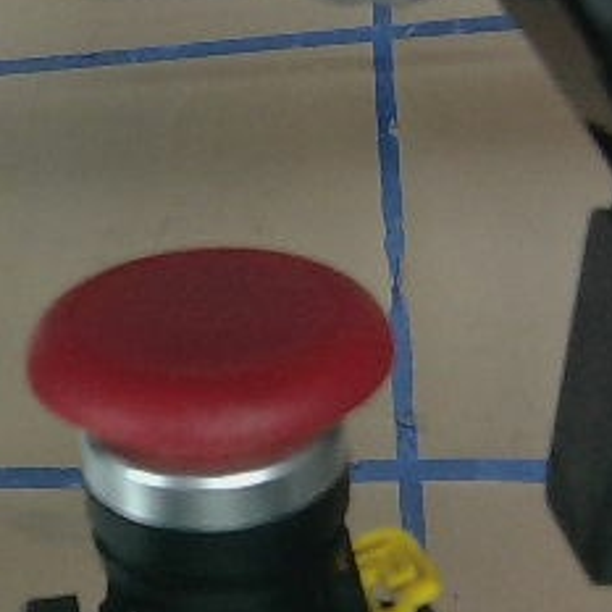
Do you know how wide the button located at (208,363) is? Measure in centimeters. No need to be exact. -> Just about 4 centimeters.
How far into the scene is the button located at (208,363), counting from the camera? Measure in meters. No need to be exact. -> The button located at (208,363) sits about 0.13 meters away.
